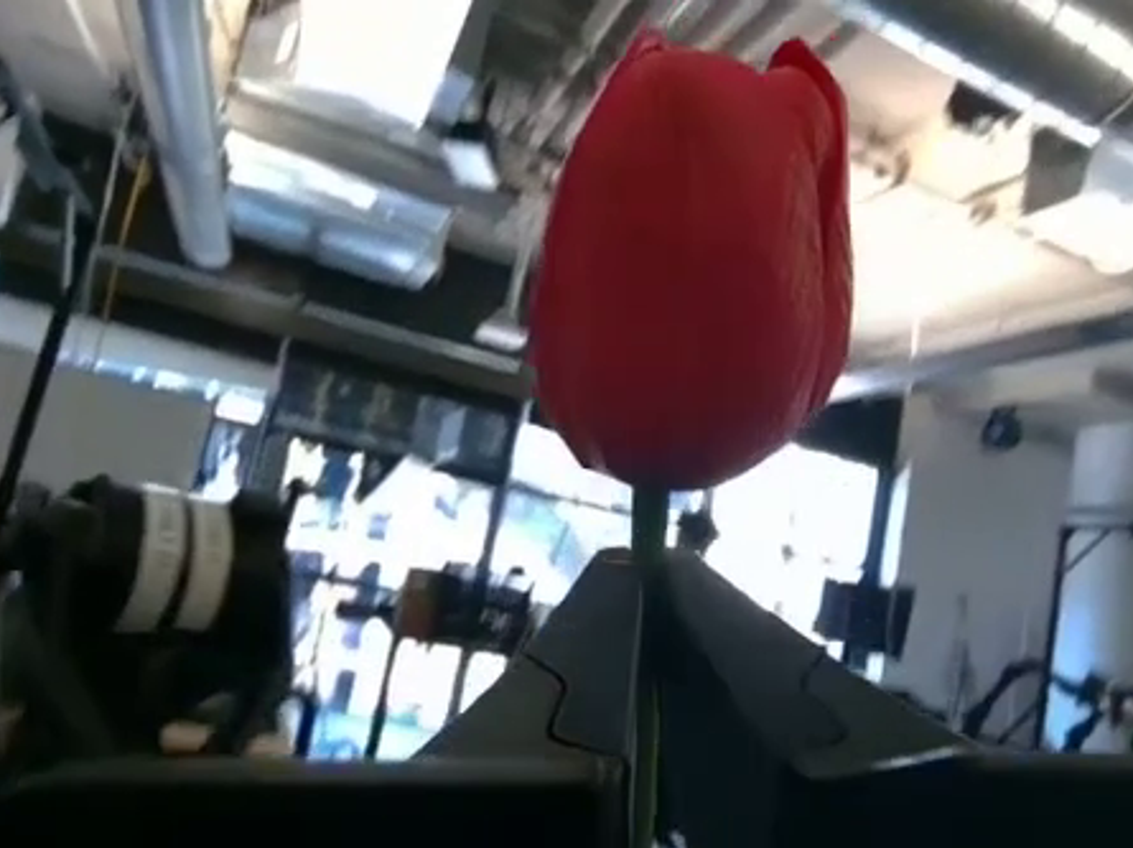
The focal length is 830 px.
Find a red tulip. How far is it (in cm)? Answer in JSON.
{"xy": [691, 309], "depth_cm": 9.2}
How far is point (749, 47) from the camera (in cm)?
260.8
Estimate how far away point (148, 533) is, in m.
0.283
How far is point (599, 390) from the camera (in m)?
0.096
